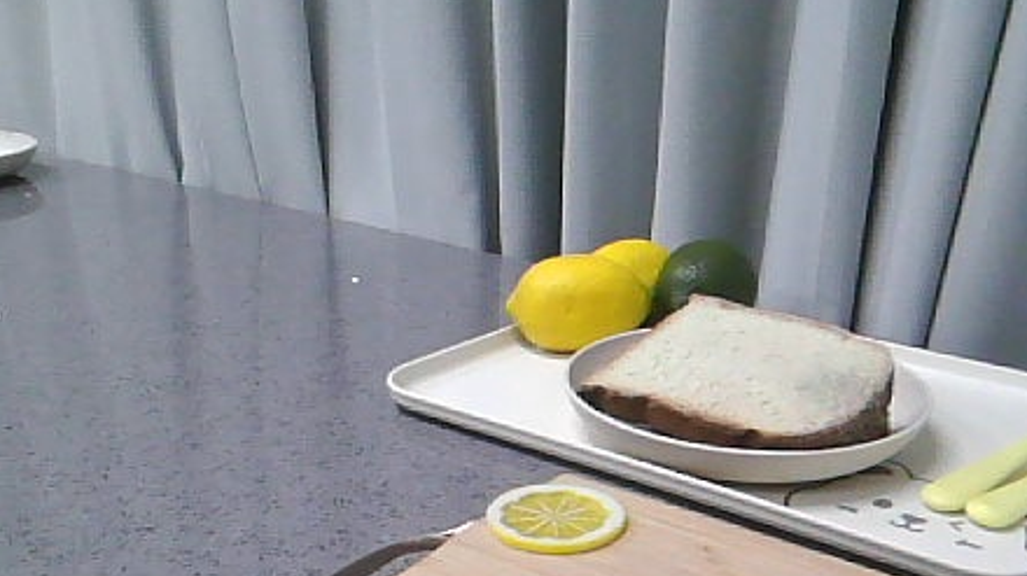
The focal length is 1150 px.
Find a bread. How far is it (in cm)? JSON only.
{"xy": [727, 374], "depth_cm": 58.2}
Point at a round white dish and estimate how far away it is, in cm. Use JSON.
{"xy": [717, 462], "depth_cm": 53.9}
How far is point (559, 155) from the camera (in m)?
0.995
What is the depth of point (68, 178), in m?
1.256
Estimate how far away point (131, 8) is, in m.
1.212
